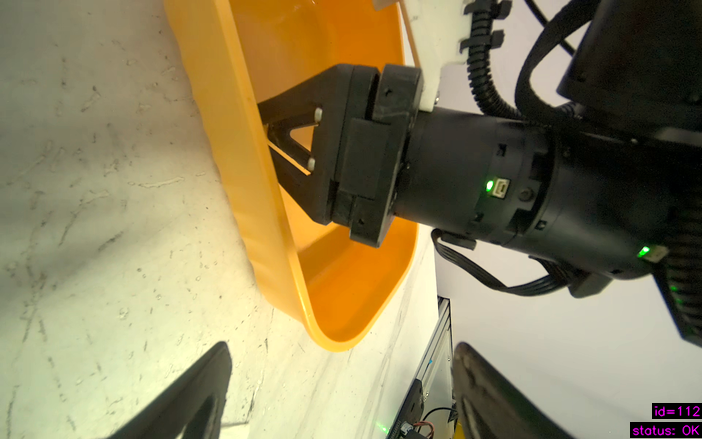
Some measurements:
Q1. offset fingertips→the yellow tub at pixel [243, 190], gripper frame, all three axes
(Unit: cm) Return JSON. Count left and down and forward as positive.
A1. {"left_cm": 5.3, "down_cm": -3.9, "forward_cm": 6.4}

